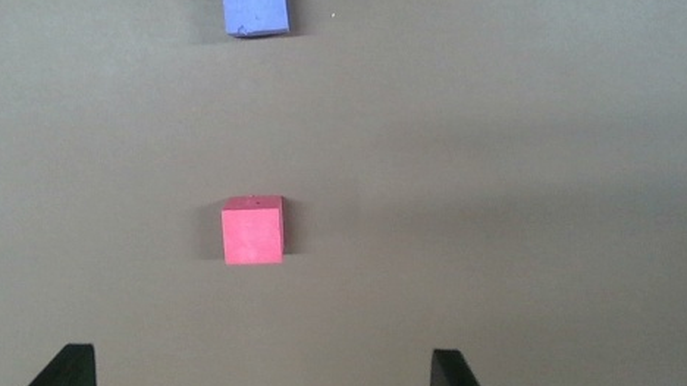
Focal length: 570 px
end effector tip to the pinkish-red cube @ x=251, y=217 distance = 0.43 m
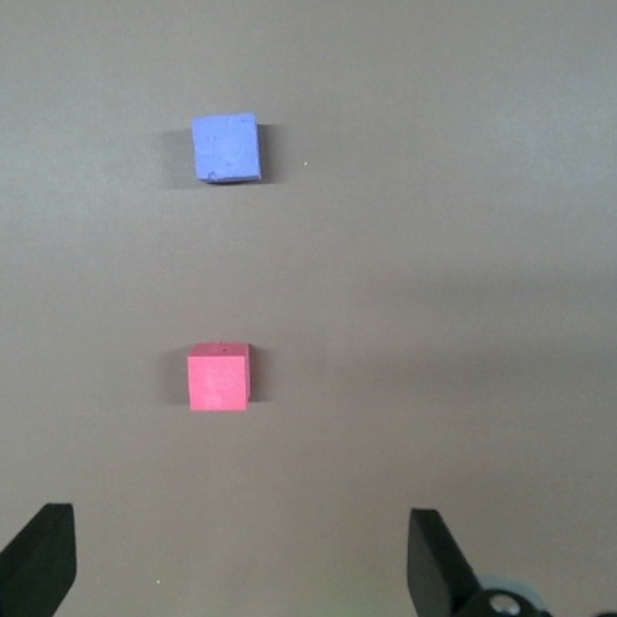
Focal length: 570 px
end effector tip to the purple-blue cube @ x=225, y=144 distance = 0.45 m
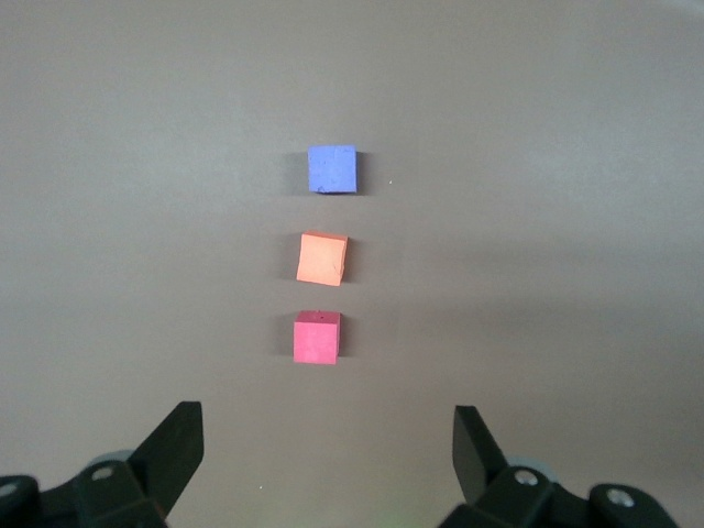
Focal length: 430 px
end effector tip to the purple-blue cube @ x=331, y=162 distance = 0.44 m
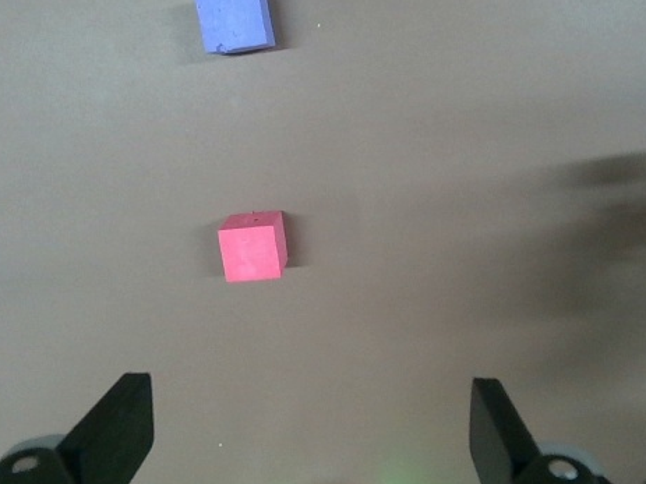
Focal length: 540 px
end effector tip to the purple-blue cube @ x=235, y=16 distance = 0.43 m
